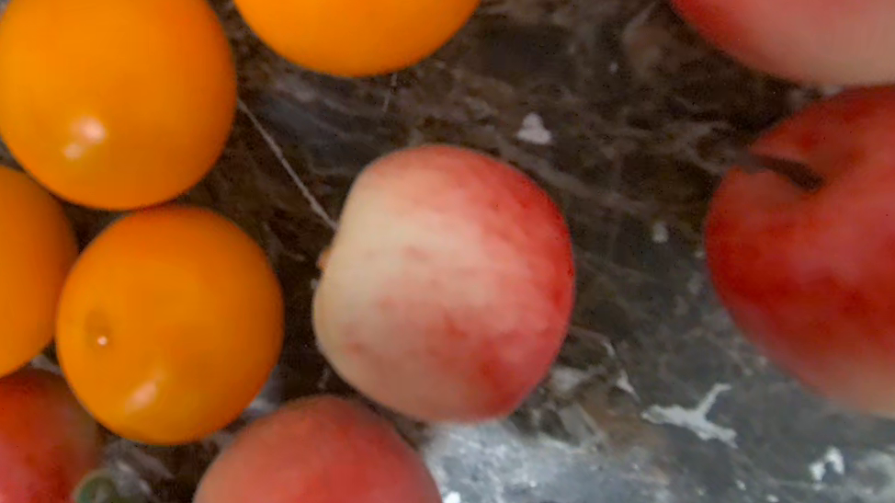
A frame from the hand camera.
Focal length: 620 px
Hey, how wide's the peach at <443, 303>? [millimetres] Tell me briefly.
Width-wise, the peach at <443, 303> comes in at 29 millimetres.
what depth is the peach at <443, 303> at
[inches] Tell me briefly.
The distance between the lens and the peach at <443, 303> is 2.8 inches.
